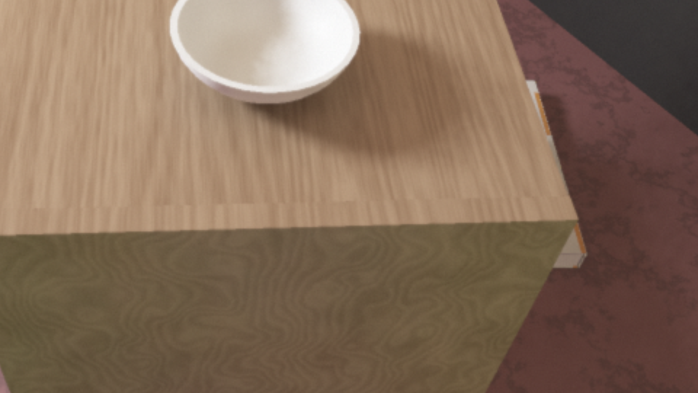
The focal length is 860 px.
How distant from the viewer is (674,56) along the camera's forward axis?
3.295ft

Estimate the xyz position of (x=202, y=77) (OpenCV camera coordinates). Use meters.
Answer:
(-0.059, -0.048, 0.349)

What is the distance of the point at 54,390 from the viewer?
0.404 m

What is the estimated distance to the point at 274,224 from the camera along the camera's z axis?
32.9cm

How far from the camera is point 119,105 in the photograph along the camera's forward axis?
36.1 centimetres

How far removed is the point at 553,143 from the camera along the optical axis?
3.111 ft

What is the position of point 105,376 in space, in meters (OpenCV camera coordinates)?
(-0.116, 0.085, 0.399)

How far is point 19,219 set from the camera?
0.316 meters

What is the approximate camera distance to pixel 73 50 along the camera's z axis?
37.9 centimetres

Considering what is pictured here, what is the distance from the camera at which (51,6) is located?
396mm
